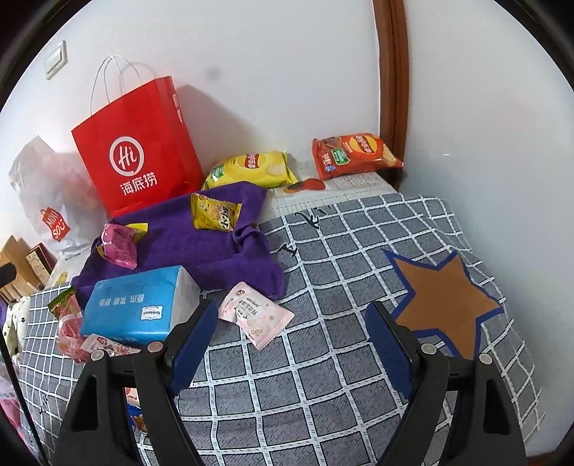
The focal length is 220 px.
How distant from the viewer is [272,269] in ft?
0.823

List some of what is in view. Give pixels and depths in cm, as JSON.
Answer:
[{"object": "pale pink packet", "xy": [254, 312], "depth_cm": 21.8}, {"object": "grey checked bedspread", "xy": [323, 376], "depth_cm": 17.5}, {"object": "orange chip bag", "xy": [352, 153], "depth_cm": 43.5}, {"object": "yellow chip bag", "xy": [250, 168], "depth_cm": 42.0}, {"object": "brown star", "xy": [445, 305], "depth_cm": 19.9}]

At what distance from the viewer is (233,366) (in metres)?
0.190

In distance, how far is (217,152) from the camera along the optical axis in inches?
18.06

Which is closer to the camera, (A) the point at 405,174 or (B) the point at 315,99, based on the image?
(B) the point at 315,99

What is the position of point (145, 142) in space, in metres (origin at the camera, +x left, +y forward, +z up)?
(0.261, 0.302, 0.183)

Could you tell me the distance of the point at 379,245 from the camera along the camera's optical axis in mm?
282

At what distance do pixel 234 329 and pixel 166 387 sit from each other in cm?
17.8

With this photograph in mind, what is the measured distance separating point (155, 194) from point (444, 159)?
0.586 m

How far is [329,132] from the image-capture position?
0.479m

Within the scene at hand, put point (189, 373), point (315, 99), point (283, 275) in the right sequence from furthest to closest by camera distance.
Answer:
point (315, 99), point (283, 275), point (189, 373)

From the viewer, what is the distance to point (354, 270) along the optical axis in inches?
10.21

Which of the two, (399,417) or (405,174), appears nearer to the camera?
(399,417)

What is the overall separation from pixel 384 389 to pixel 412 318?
0.271 feet

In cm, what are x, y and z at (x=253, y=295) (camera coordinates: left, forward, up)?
(4.2, 23.5, -5.6)

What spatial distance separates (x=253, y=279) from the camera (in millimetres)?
246

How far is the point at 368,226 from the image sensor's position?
31.2cm

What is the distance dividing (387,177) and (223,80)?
452 mm
